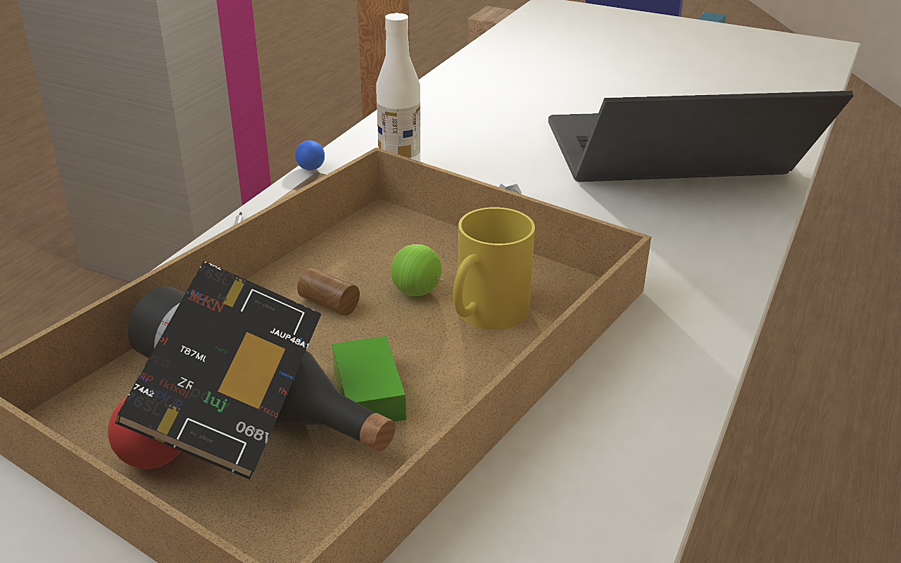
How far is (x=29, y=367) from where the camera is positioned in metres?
0.91

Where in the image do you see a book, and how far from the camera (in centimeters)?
(221,371), 82.3 centimeters

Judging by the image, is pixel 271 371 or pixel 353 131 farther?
pixel 353 131

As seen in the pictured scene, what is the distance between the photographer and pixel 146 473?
853 mm

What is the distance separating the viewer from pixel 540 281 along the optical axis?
3.694 feet

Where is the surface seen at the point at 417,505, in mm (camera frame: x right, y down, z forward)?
(-28, 189, 796)

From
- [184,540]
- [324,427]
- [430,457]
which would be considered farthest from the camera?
[324,427]

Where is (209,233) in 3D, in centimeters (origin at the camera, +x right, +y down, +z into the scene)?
(-31.1, -6.2, 122.1)

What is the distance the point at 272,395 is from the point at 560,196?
0.62m

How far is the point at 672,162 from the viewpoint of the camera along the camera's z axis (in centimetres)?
132.3

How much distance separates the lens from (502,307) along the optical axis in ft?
3.37

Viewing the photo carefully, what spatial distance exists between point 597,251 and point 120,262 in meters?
1.78

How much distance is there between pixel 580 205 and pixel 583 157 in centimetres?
6.4

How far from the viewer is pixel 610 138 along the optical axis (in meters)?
1.25

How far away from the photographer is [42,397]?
3.051 ft

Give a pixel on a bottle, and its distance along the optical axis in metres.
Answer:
(398, 93), 1.265 metres

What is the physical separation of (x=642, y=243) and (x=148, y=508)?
23.53 inches

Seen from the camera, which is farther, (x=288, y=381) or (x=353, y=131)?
(x=353, y=131)

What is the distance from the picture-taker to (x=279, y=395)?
831mm
